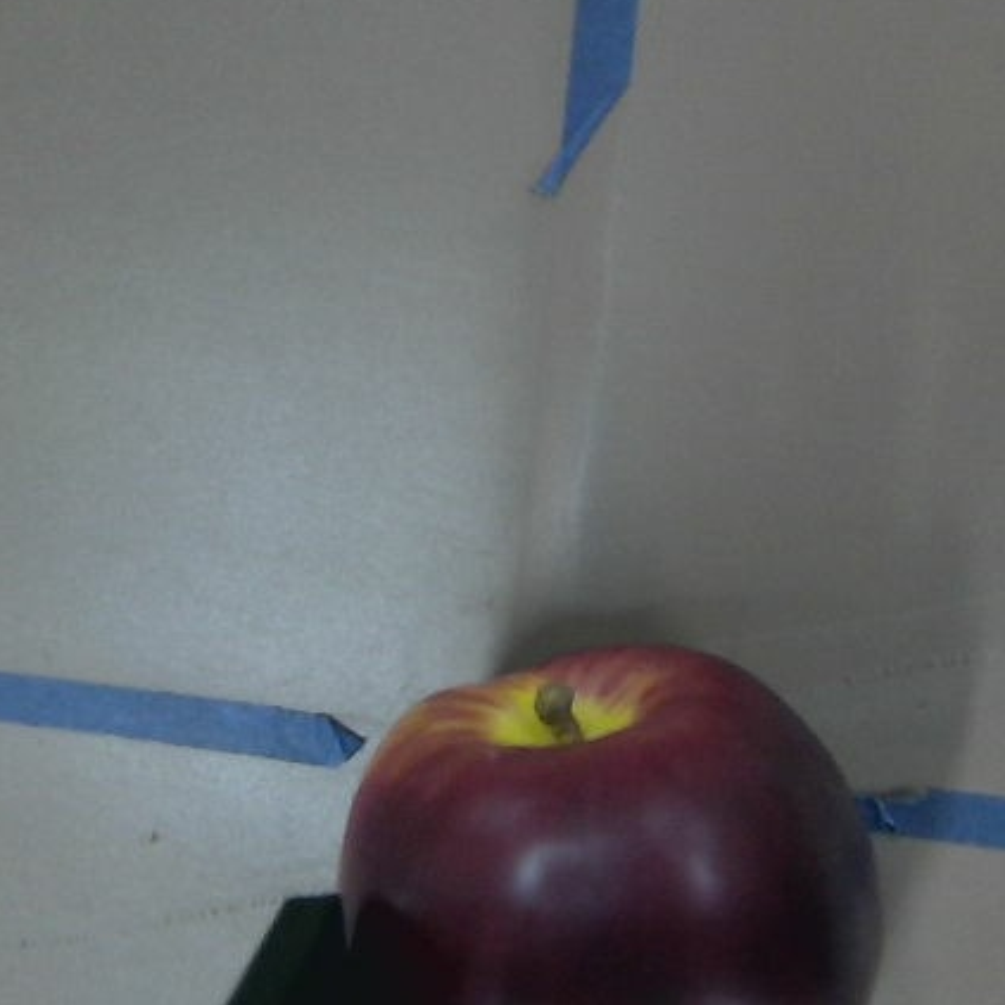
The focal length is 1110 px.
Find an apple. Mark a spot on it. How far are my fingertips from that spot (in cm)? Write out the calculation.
Where the fingertips would meet: at (675, 913), depth ≈ 16.0 cm
Apple: at (607, 861), depth ≈ 13.5 cm
Ahead = object depth - fingertip depth = 13.5 - 16.0 = -2.5 cm
Right of the fingertips ≈ -1.0 cm
Down from the fingertips ≈ -1.5 cm
Straight-line distance = sqrt(ahead^2 + right^2 + down^2) = sqrt((-2.5)^2 + (-1.0)^2 + (-1.5)^2) = 3.1 cm
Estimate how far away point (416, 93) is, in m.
0.179
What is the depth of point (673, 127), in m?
0.176
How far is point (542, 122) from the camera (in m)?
0.178
